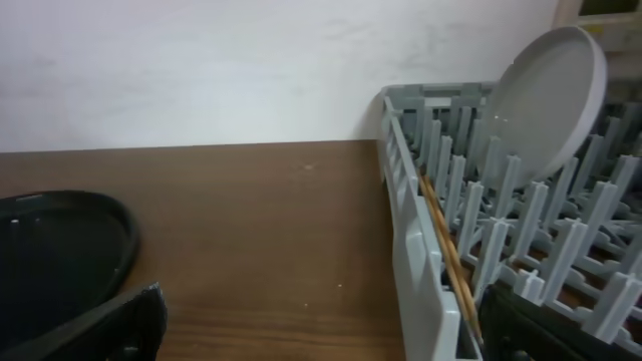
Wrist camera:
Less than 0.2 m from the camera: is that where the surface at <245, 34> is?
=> No.
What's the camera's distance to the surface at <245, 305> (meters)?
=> 0.301 m, roughly.
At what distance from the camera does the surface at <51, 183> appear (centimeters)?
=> The depth is 54.4 cm.
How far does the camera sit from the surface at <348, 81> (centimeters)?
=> Its depth is about 56.6 cm.
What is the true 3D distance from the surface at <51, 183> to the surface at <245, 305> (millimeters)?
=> ~466 mm
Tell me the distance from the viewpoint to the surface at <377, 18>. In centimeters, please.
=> Maybe 51.5 cm.
